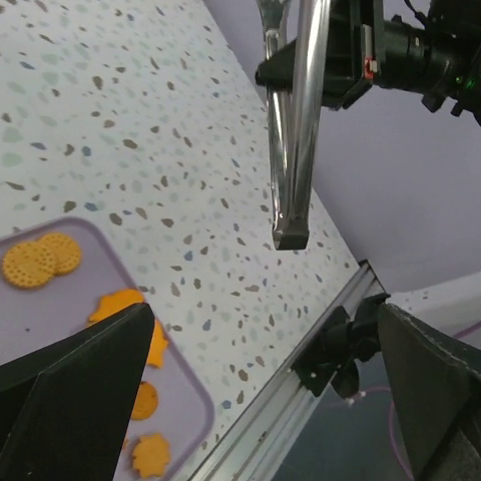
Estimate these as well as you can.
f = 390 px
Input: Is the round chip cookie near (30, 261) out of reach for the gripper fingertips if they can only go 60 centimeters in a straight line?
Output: no
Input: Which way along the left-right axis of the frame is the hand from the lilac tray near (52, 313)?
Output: right
